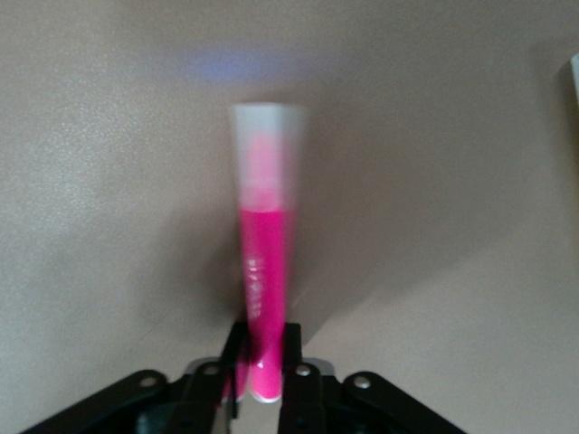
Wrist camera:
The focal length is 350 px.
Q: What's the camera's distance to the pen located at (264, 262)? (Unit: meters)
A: about 0.132 m
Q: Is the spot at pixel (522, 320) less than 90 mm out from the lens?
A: no
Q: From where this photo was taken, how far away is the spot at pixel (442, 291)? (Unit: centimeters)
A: about 16.4 cm
